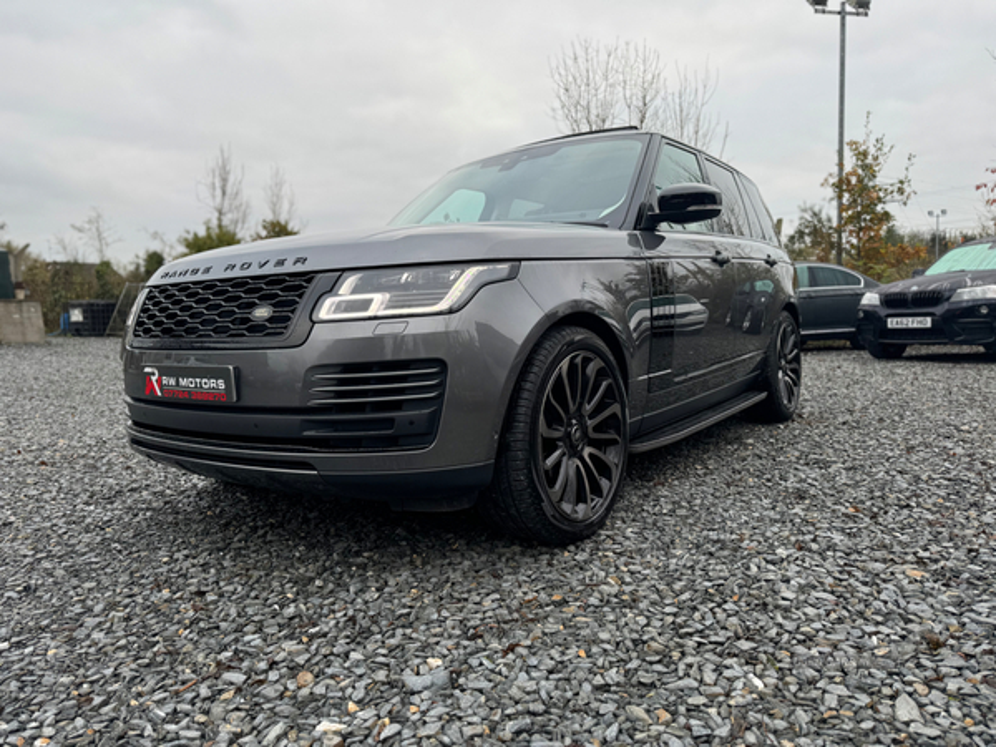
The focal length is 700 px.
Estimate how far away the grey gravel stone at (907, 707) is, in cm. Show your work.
Endpoints: (904, 692), (904, 722)
Physical span ≈ 7.2 cm
Apparent span = 722 − 692 = 30 px
Depth = focal length × physical span / apparent span = 700 × 7.2 / 30 = 168.0 cm
